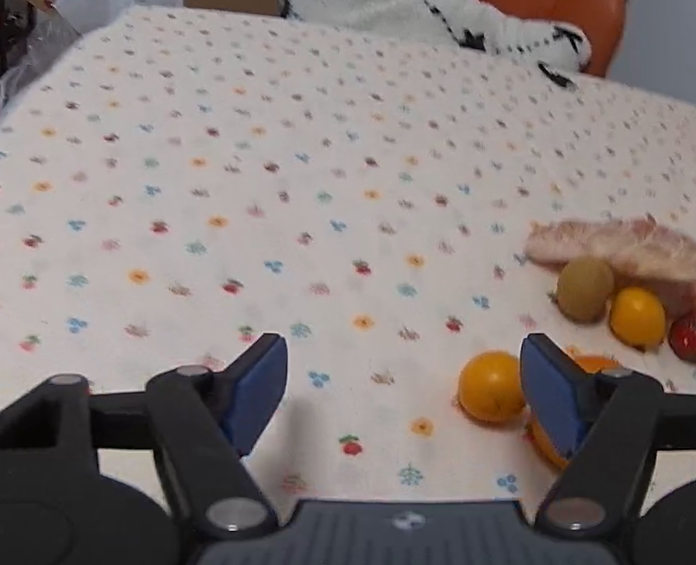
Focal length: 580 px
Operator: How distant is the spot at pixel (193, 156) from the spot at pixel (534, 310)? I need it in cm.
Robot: 18.4 centimetres
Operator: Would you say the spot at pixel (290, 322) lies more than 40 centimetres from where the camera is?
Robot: no
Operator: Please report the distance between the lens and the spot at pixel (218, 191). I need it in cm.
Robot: 26.8 centimetres
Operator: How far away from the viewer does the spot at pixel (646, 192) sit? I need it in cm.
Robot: 34.9 centimetres
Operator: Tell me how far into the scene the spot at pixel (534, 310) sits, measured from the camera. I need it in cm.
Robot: 24.6 centimetres
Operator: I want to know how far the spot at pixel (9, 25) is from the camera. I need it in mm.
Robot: 1374 millimetres
